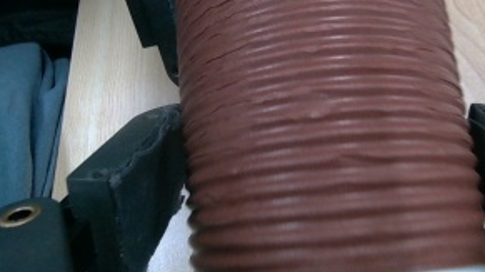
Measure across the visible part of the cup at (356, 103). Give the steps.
True size ~ 5.9 cm
Endpoints: (184, 115), (461, 96)
Size in the image = sqrt((461 - 184)**2 + (115 - 96)**2) = 278 px
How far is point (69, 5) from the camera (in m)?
0.324
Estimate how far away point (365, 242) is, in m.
0.063
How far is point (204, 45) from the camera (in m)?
0.082
